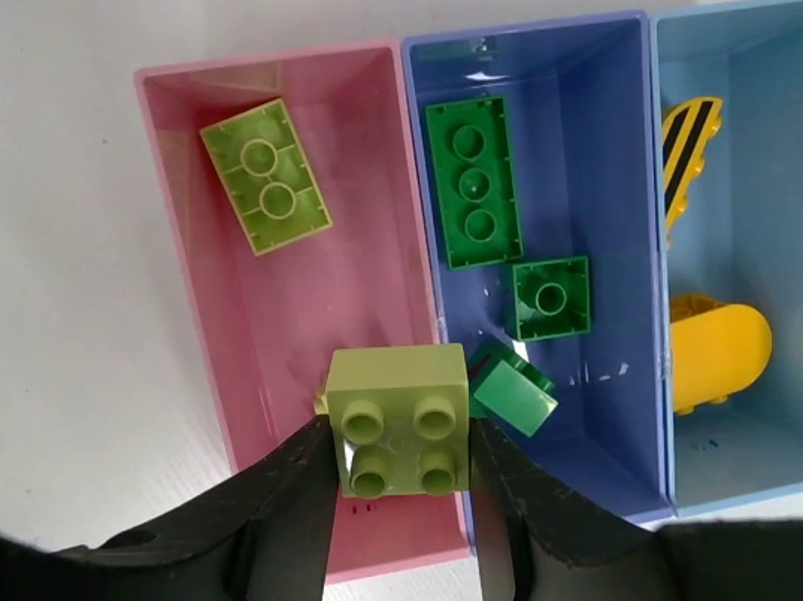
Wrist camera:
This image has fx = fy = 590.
Measured from the camera, the farther of the darker blue tray at column 606, row 179 and the pink tray at column 347, row 285 is the pink tray.
The light blue tray at column 793, row 196 lies at roughly 22 cm from the camera.
The breadth of the pale yellow-green brick is about 3 cm.
From where the picture was taken, the pale yellow-green brick is about 14 cm away.
